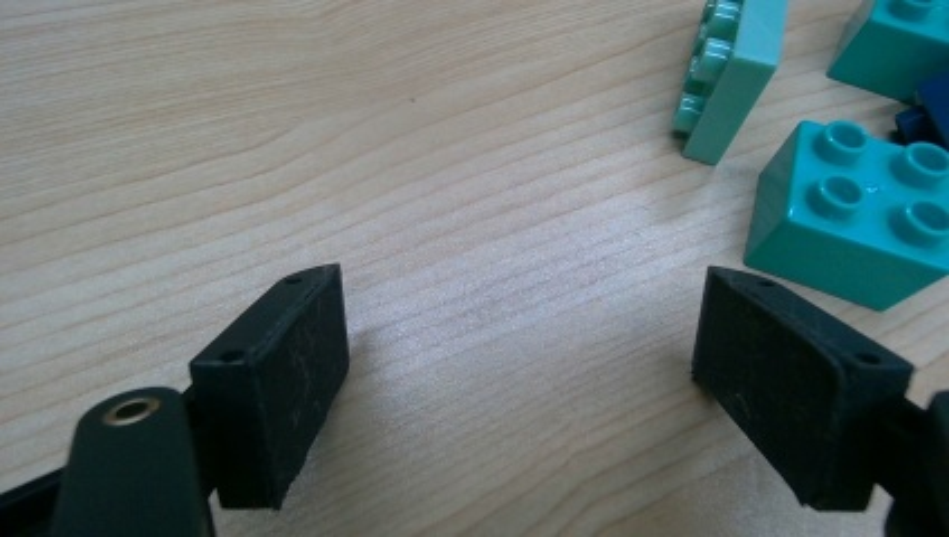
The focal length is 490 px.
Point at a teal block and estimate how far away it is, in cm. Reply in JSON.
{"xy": [849, 236], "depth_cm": 9.7}
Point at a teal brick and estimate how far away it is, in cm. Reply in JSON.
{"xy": [891, 57], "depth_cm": 13.6}
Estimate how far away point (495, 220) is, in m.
0.122
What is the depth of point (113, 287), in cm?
11.2
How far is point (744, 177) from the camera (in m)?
0.129
